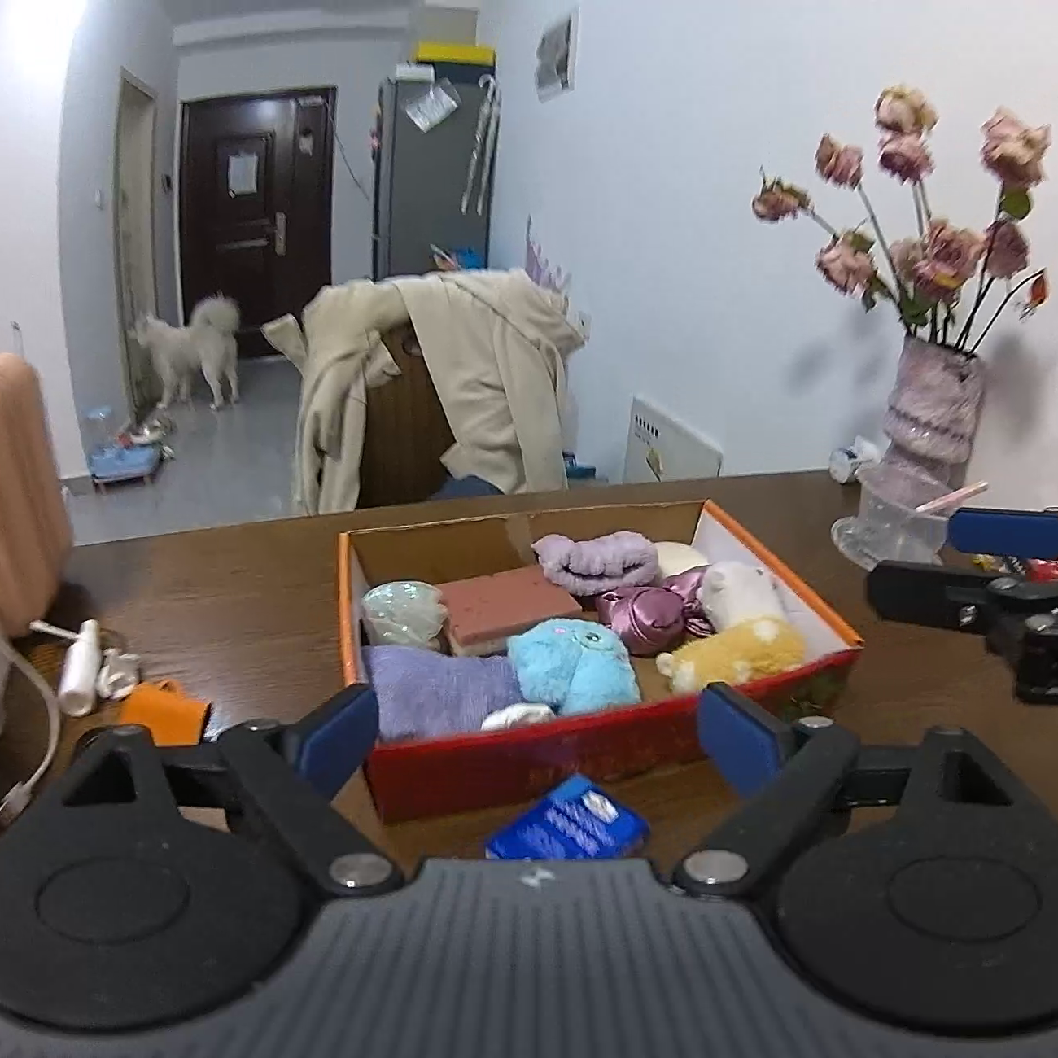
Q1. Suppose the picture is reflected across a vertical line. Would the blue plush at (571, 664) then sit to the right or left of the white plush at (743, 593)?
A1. right

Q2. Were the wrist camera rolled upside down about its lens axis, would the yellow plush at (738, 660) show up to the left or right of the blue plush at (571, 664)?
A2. left

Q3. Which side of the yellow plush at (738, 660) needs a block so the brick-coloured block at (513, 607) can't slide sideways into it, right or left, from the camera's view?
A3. left

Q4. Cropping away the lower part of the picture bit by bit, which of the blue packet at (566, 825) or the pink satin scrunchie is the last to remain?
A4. the pink satin scrunchie

